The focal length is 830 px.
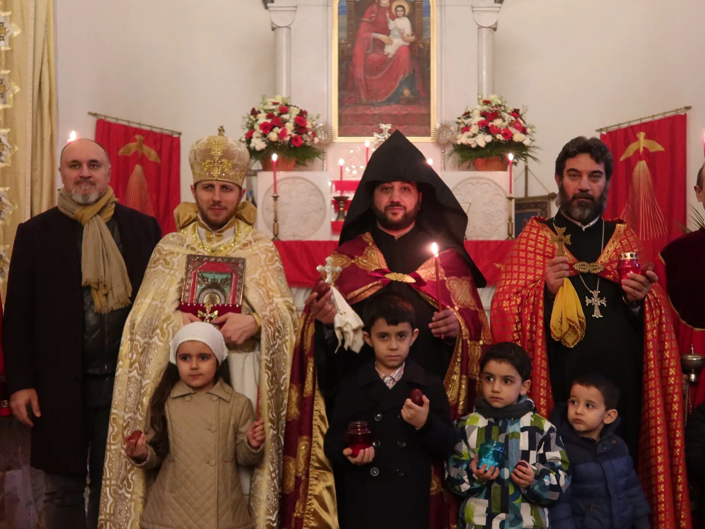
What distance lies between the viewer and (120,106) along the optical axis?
381 inches

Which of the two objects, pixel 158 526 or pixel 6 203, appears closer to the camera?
pixel 158 526

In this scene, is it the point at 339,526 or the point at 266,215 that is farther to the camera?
the point at 266,215

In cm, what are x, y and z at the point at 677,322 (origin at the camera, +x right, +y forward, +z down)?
(155, 391, 28)

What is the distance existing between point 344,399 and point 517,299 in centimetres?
95

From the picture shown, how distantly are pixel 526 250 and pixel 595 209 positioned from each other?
1.19 ft

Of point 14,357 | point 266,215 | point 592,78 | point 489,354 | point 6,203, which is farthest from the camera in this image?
point 592,78

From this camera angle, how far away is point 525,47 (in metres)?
10.7

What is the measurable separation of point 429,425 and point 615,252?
1.24 meters

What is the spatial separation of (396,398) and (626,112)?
7599mm

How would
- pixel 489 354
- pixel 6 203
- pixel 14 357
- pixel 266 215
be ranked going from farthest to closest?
pixel 266 215 → pixel 6 203 → pixel 14 357 → pixel 489 354

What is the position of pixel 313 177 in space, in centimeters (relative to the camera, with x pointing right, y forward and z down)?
(-40, 865, -89)

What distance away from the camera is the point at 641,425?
3607 mm

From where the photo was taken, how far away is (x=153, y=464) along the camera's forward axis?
11.1 ft

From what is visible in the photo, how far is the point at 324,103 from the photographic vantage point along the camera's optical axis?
9.44 meters

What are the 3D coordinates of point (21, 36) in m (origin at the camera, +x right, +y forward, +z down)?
(-2.51, 6.49, -1.72)

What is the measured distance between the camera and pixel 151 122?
10013 millimetres

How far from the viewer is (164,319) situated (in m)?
3.72

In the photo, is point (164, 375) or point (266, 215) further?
point (266, 215)

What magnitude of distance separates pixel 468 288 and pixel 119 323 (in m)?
1.69

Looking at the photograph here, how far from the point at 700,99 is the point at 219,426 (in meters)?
7.11

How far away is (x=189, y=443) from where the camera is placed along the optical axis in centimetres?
337

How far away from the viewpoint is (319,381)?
143 inches
